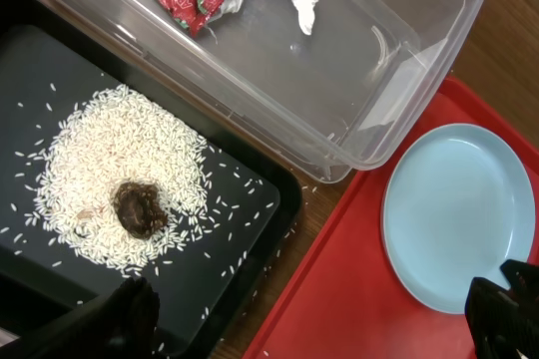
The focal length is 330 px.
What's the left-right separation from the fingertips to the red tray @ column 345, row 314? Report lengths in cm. Estimate: 3.2 centimeters to the right.
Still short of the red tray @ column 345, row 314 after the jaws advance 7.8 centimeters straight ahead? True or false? True.
